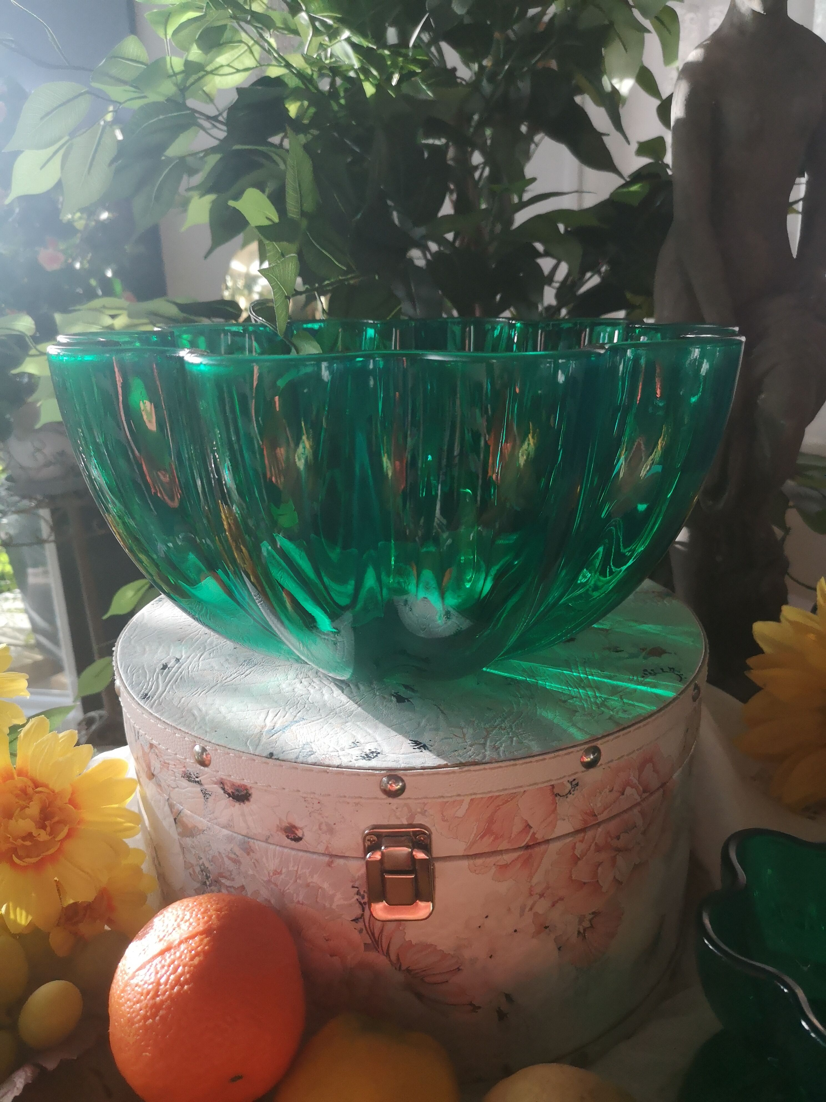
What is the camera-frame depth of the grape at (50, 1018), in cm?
35.2
